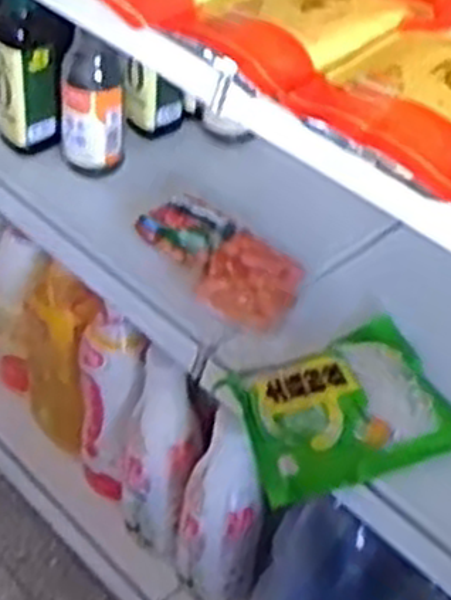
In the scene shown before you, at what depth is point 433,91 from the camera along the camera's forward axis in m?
0.678

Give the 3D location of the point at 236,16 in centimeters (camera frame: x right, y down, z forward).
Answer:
(0.9, -21.9, 76.4)

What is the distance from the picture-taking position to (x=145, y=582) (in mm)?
1240

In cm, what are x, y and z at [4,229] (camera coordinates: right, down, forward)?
(-28.5, -9.2, 129.3)

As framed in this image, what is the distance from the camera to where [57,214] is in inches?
46.43

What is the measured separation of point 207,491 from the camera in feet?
3.530

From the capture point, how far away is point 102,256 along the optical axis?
1.142 metres

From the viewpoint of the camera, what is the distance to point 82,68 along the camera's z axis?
1.020m

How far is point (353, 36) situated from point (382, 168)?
14.1 cm

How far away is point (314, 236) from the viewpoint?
109.1cm

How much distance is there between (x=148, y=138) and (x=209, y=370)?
341 mm

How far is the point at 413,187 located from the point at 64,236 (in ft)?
2.067

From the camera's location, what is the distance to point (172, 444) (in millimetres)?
1125

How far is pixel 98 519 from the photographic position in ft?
4.382

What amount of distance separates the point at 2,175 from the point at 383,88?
654 millimetres

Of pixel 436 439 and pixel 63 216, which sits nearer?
pixel 436 439

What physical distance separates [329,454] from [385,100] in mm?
319

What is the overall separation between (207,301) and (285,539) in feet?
0.803

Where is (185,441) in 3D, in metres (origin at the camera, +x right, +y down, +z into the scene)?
(-0.045, 0.152, 1.123)
